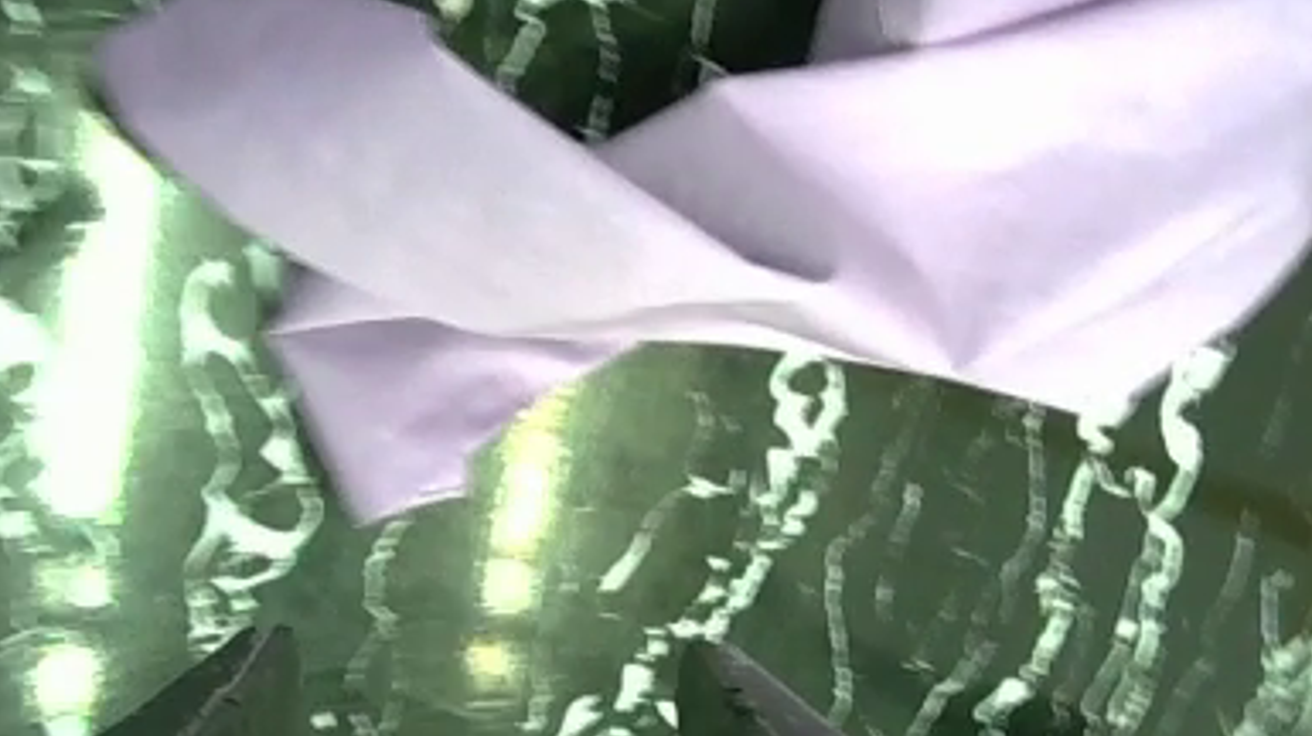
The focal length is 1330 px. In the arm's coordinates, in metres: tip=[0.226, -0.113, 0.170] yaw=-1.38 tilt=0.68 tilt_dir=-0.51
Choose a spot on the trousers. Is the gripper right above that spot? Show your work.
Trousers: pixel (945, 165)
Where the gripper would land: (143, 328)
Error right in the picture: about 0.183 m
Error up in the picture: about 0.032 m
Picture right, in the arm's axes = (cos(yaw), sin(yaw)) = (cos(-1.38), sin(-1.38)) = (0.190, -0.982)
Picture up, in the arm's axes = (-sin(yaw), cos(yaw)) = (0.982, 0.190)
Move = error right * picture right + error up * picture up = 0.183 * (0.190, -0.982) + 0.032 * (0.982, 0.190) = (0.066, -0.174) m
Goal = tip + move = (0.226, -0.113) + (0.066, -0.174) = (0.292, -0.287) m
Distance to move = sqrt(0.066^2 + (-0.174)^2) = 0.186 m
Lined up (within 0.02 m)? 0.186 >= 0.02, so no
